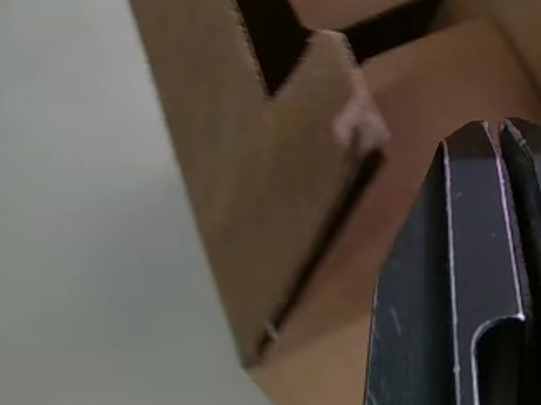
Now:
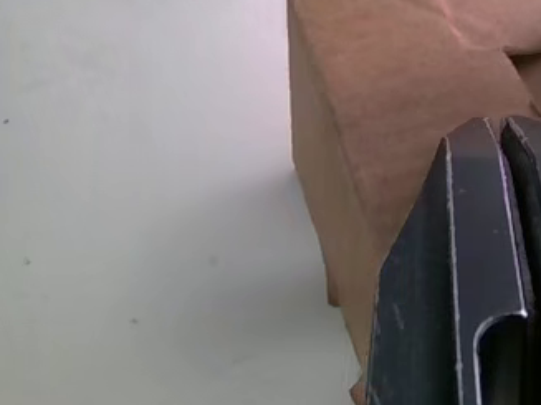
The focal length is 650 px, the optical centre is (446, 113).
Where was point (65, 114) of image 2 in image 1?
out of view
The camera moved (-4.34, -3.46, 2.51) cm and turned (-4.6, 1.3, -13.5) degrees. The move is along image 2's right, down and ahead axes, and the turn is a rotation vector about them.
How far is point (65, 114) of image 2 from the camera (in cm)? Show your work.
In image 1: out of view, so can't triangulate
Depth ≈ 17.3 cm
